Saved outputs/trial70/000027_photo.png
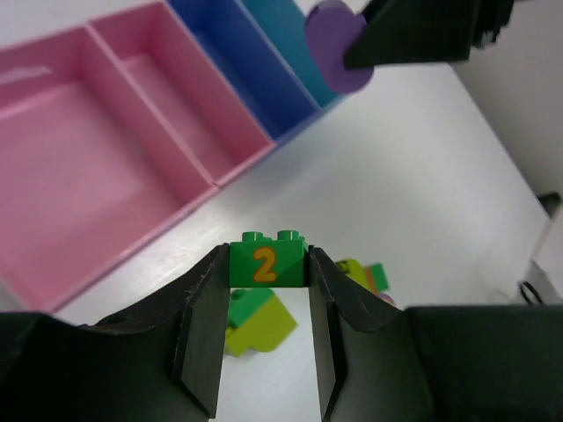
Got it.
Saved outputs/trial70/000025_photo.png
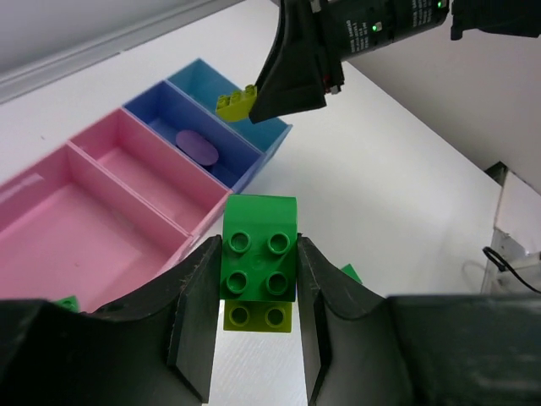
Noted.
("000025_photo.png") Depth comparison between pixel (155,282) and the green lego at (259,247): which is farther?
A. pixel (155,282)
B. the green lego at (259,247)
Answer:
B
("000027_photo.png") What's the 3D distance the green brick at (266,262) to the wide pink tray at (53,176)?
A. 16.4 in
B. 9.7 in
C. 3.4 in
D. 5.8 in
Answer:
B
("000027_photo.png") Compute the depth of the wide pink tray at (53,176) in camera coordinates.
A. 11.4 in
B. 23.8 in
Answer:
A
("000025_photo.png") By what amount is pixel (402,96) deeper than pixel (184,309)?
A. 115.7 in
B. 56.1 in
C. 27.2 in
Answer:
C
